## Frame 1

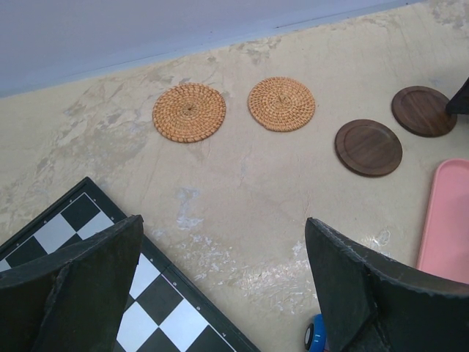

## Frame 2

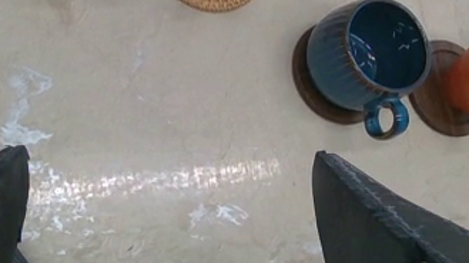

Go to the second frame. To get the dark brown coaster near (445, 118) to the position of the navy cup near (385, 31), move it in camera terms 6.8 cm left, 7.4 cm up and 4.3 cm back.
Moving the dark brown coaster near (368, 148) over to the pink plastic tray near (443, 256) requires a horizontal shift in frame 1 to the right.
